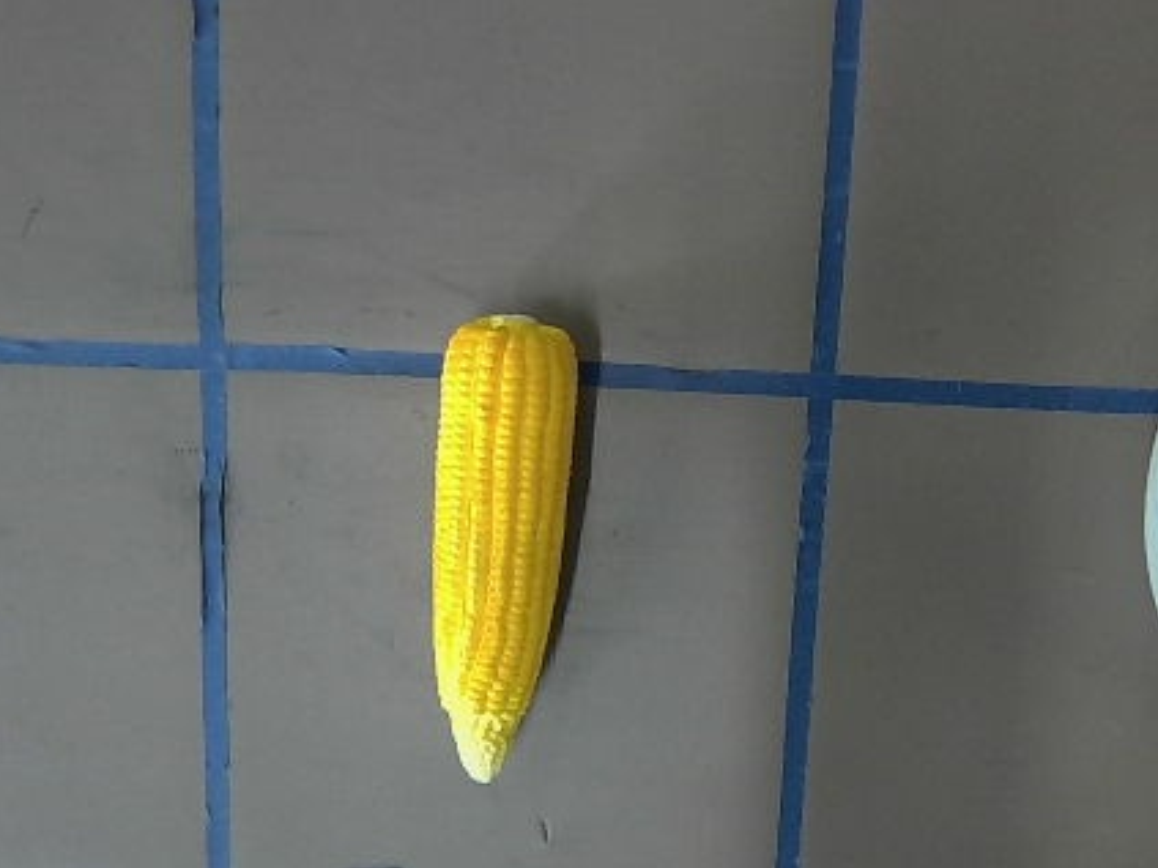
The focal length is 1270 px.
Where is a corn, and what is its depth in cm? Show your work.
Pixel: (505, 434)
Edge pixels: (484, 781), (513, 317)
Size in pixels = √((513 - 484)² + (781 - 317)²) = 465 px
Actual size ≈ 18.2 cm
Depth = focal length × actual size / size in pixels = 1270 × 18.2 / 465 = 49.7 cm
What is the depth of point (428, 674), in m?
0.524
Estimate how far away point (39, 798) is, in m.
0.535
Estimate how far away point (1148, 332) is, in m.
0.492
